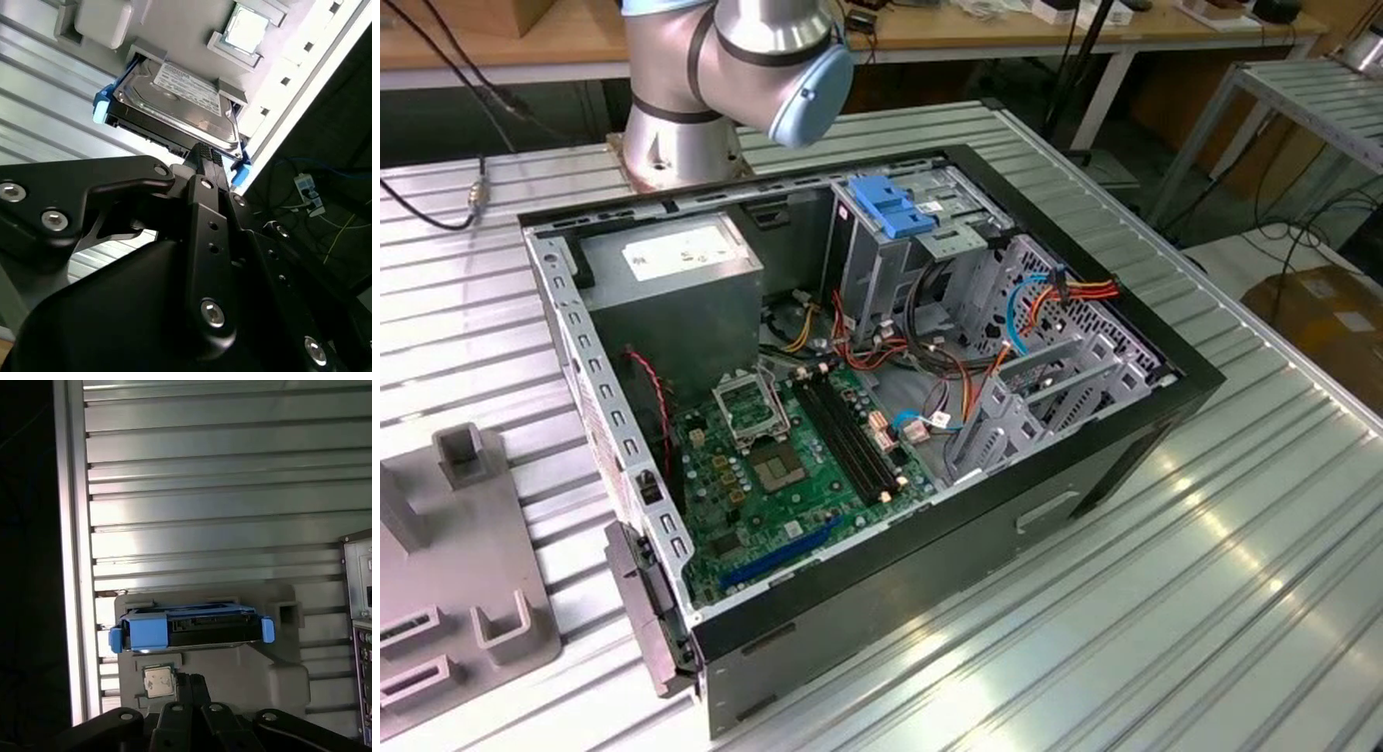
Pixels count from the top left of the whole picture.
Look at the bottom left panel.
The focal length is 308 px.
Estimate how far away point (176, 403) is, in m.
0.386
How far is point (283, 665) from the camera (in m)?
0.232
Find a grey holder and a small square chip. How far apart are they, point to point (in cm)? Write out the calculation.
Grey holder: pixel (229, 674), depth ≈ 36.3 cm
Small square chip: pixel (157, 681), depth ≈ 34.9 cm
Offset across the image ≈ 8.5 cm
Depth offset = 36.3 − 34.9 = 1.4 cm
Total distance = √(offset across the image² + depth offset²) = √(8.5² + 1.4²) = 8.6 cm
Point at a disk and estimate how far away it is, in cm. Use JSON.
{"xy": [187, 629], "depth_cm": 21.8}
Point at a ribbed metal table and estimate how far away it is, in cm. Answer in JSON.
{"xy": [229, 496], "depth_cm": 38.2}
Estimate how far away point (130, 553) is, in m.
0.376
